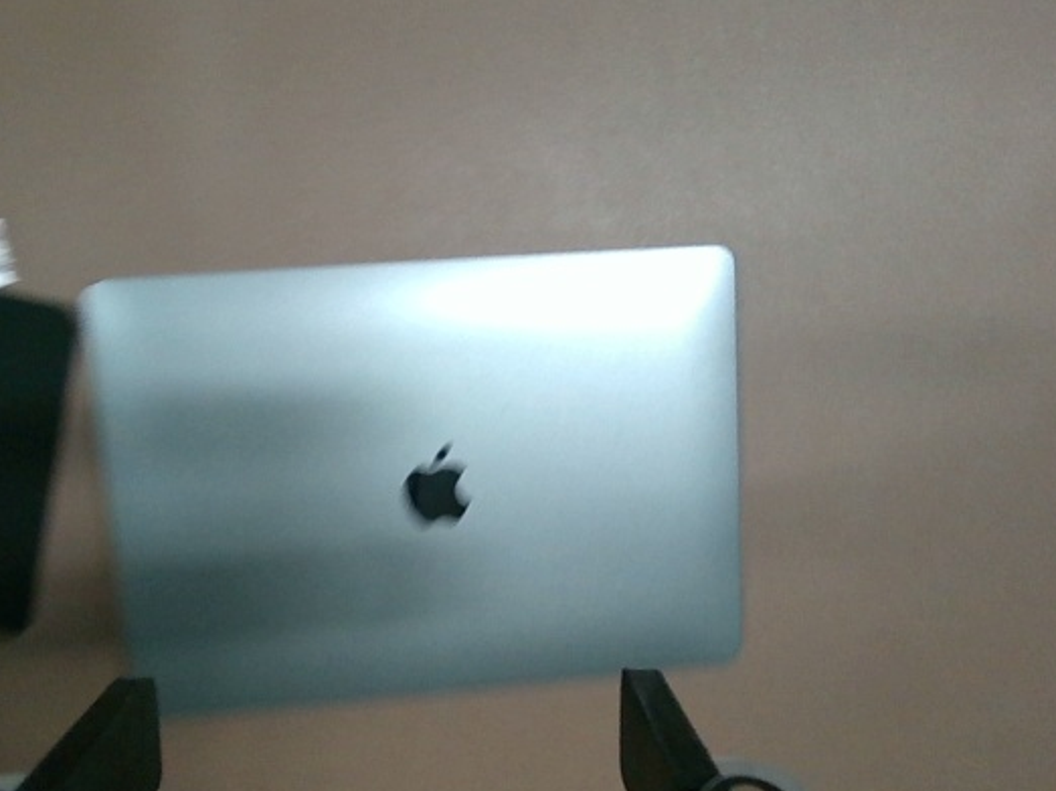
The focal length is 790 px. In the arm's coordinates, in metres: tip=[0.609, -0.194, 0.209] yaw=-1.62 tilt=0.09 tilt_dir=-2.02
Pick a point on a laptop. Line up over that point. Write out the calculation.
Laptop: at (433, 474)
Going straight down, the gripper lands at: (386, 470)
Error right in the image ≈ 0.023 m
Error up in the image ≈ -0.003 m
Image right, in the arm's axes = (cos(yaw), sin(yaw)) = (cos(-1.62), sin(-1.62)) = (-0.049, -0.999)
Image up, in the arm's axes = (-sin(yaw), cos(yaw)) = (0.999, -0.049)
Move = error right × image right + error up × image up = 0.023 × (-0.049, -0.999) + (-0.003) × (0.999, -0.049) = (-0.004, -0.023) m
New position = tip + move = (0.609, -0.194) + (-0.004, -0.023) = (0.605, -0.217) m
Length of the move = √((-0.004)² + (-0.023)²) = 0.023 m
Already lined up (within 0.02 m)? 0.023 ≥ 0.02, so no
